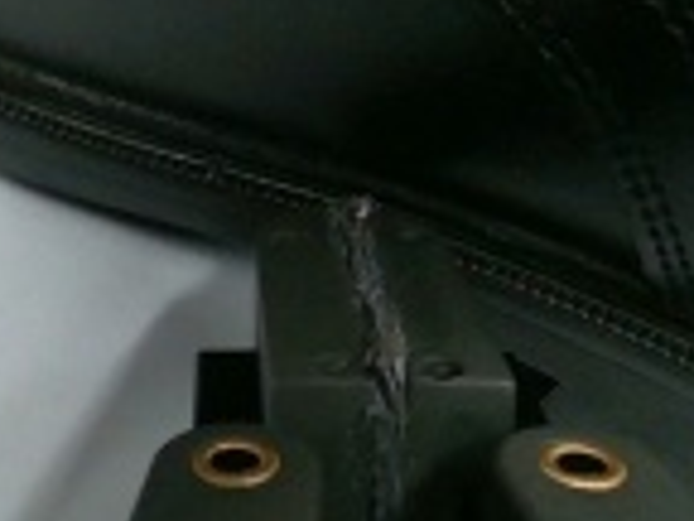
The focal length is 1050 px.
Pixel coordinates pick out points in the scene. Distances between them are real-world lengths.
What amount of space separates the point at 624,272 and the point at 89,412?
2.76 inches

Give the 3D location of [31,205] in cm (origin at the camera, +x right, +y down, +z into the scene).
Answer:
(-4.3, -0.7, 13.8)

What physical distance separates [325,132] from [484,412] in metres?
0.033

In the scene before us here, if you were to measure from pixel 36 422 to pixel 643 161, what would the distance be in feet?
0.258

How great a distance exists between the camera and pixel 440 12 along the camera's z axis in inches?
4.10

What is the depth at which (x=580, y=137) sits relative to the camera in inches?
4.26

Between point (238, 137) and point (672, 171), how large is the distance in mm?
43

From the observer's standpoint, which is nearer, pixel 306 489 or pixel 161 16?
pixel 306 489

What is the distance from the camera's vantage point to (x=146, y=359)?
128mm

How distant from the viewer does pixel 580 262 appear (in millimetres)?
97

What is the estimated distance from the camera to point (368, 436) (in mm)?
79

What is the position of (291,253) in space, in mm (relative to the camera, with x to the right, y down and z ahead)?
(-5, -1, 95)

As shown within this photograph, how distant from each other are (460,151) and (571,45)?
1.7 cm

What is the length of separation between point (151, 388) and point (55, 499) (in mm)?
18

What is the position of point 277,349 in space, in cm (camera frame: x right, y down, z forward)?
(-0.6, 0.7, 8.2)

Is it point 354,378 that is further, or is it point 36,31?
point 36,31

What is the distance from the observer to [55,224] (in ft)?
0.444

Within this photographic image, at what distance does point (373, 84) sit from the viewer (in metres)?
0.103

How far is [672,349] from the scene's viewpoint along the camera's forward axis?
0.095 m

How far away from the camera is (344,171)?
10.5 centimetres
